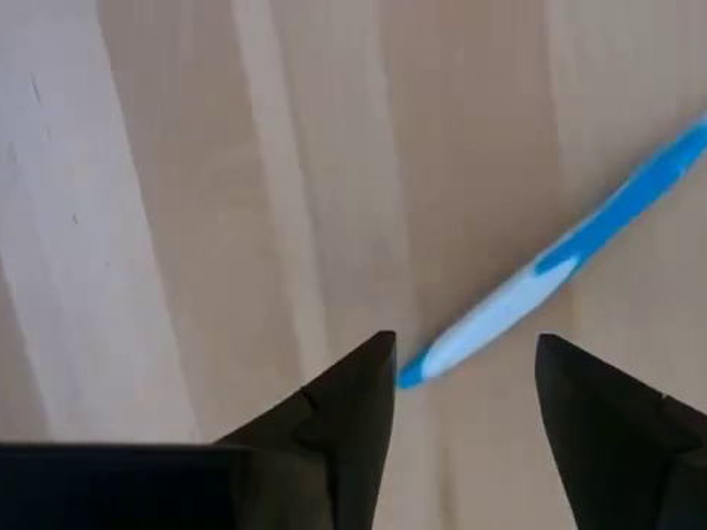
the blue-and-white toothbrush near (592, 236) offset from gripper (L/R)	4.0 centimetres to the right
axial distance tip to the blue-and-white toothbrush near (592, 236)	3.9 centimetres
